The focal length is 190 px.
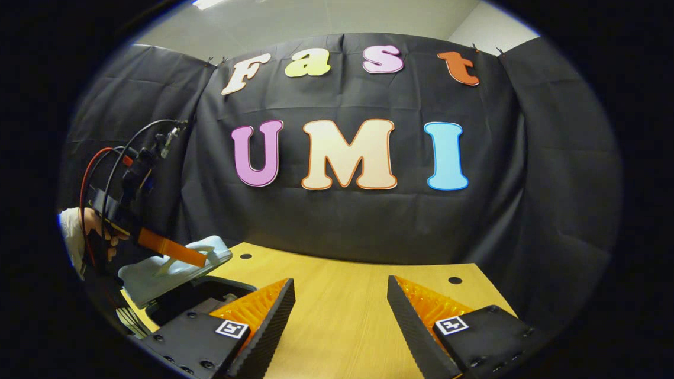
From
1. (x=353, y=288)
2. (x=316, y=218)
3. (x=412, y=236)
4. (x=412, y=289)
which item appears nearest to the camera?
(x=412, y=289)

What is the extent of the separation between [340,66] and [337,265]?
3.393 feet

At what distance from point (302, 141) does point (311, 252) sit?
1.797 ft

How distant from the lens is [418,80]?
65.0cm

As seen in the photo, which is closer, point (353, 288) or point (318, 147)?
point (353, 288)

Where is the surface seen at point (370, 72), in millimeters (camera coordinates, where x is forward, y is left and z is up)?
(707, -146, 614)

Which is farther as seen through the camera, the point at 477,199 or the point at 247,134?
the point at 247,134

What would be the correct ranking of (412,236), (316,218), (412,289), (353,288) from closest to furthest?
(412,289)
(353,288)
(412,236)
(316,218)

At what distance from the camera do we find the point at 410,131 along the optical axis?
0.674 m

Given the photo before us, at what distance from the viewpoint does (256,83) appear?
2.644 ft

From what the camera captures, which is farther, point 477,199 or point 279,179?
point 279,179

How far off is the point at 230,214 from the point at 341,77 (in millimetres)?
937

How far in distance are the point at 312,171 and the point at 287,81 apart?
549mm

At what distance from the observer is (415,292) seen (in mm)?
107

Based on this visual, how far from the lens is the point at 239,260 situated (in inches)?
27.68

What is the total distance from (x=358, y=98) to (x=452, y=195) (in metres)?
0.588

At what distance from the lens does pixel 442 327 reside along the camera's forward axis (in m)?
0.056

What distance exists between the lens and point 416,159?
0.667 metres

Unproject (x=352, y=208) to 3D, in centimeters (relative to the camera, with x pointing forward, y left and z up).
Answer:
(72.9, -6.2, -8.5)

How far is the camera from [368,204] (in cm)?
71.4

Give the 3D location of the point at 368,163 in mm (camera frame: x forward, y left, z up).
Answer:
(711, -122, 113)

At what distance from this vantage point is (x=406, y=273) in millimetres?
636

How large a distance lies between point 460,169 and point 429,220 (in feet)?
0.844
